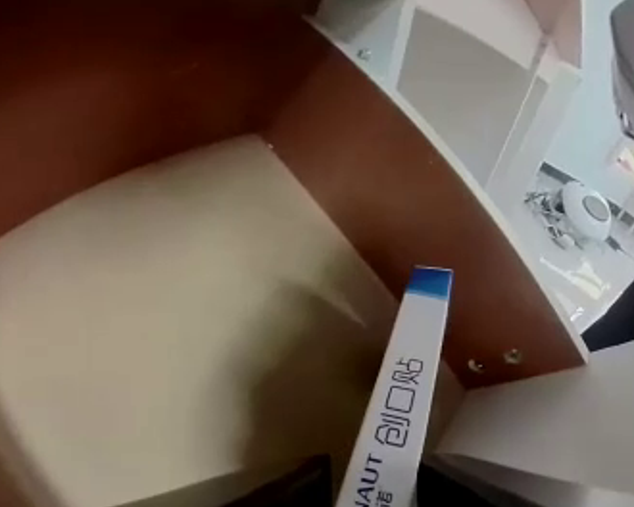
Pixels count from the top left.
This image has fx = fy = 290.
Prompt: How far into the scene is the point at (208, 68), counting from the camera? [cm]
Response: 16.9 cm

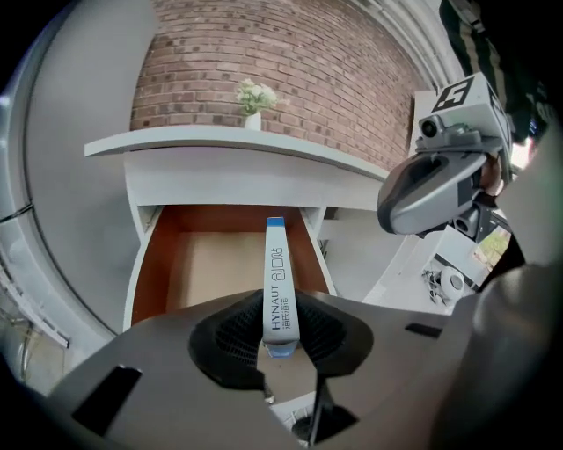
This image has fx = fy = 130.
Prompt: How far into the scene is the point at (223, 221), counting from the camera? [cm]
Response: 30.0 cm

